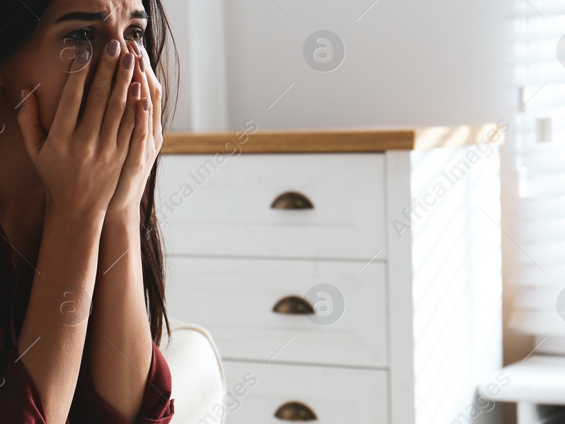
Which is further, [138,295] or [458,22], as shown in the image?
[458,22]

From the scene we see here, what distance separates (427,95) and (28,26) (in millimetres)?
1339

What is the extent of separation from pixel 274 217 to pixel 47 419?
2.63ft

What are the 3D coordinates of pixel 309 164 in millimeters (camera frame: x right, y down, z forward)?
(48, -86, 1501)

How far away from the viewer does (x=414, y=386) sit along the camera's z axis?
1.44m

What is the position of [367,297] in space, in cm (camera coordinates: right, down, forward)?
(15, 15, 148)

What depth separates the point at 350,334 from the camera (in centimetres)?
149

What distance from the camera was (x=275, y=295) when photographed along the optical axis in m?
1.53

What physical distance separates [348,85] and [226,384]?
0.84m

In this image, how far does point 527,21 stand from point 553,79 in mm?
143

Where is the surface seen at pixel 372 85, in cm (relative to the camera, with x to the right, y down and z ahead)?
(22, -31, 204)

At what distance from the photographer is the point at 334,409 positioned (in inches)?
59.4

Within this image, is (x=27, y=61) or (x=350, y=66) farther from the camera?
(x=350, y=66)

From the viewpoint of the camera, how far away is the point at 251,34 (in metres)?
2.14

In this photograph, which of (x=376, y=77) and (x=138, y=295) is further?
(x=376, y=77)

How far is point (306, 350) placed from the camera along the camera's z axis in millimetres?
1518

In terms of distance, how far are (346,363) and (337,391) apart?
55 millimetres

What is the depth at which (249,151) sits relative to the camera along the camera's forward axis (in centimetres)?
153

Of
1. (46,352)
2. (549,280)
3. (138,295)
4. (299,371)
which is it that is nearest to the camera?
(46,352)

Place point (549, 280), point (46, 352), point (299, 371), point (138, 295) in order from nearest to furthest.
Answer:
point (46, 352) → point (138, 295) → point (299, 371) → point (549, 280)

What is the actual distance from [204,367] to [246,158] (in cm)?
49

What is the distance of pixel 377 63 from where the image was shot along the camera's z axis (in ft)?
6.65

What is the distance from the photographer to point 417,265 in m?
1.45
